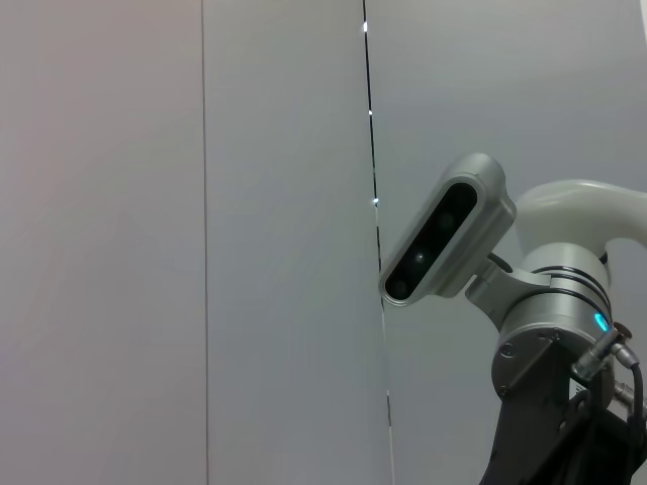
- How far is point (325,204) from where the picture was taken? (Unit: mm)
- 831 millimeters
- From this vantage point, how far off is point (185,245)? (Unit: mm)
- 581 millimeters
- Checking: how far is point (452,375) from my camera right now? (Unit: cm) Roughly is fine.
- 88 centimeters
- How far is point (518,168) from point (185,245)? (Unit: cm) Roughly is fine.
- 51 centimeters
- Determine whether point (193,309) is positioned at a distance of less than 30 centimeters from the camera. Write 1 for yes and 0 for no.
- 0
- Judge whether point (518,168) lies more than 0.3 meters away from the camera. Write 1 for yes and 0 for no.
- 1
